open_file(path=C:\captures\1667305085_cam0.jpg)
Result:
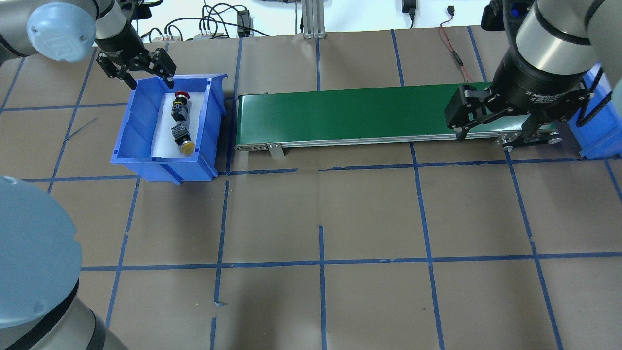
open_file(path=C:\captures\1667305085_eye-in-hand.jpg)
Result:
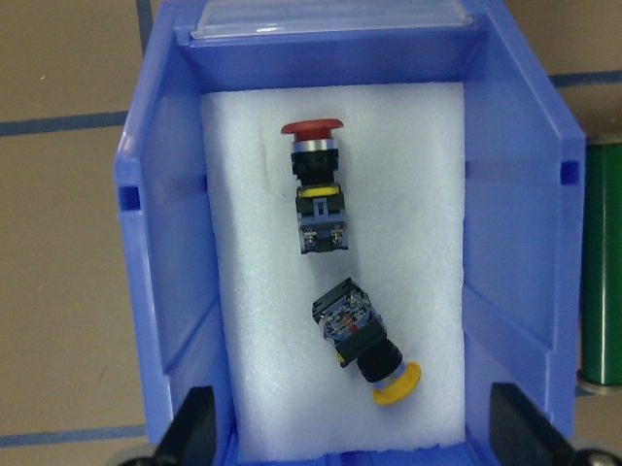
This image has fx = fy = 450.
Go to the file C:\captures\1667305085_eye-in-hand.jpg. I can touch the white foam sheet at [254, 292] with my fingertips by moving 0.055 m left, 0.000 m up and 0.151 m forward.
